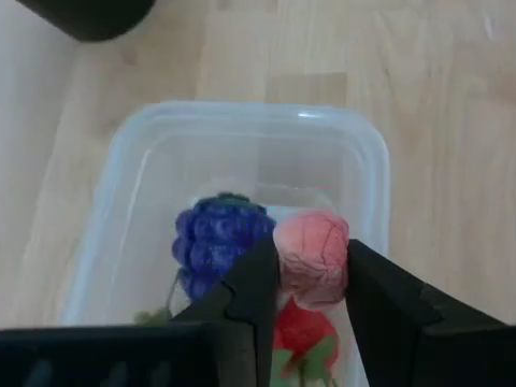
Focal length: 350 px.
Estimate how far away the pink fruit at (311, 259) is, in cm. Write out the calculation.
True size ≈ 2.8 cm
Edge pixels: (311, 210), (311, 307)
Size in the image = 307 − 210 = 97 px
Distance = focal length × true size ÷ size in the image = 350 × 2.8 ÷ 97 = 10.1 cm
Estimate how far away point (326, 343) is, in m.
0.136
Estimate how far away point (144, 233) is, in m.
0.171
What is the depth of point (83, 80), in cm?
24.0
